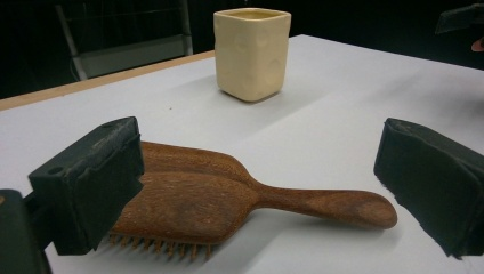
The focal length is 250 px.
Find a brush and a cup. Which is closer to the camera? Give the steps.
Brush: at (196, 199), depth ≈ 15.9 cm
Cup: at (251, 30), depth ≈ 29.0 cm
Compare the depths: 15.9 < 29.0
Closer: brush
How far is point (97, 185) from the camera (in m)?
0.07
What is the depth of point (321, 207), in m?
0.17
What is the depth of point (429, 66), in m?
0.48
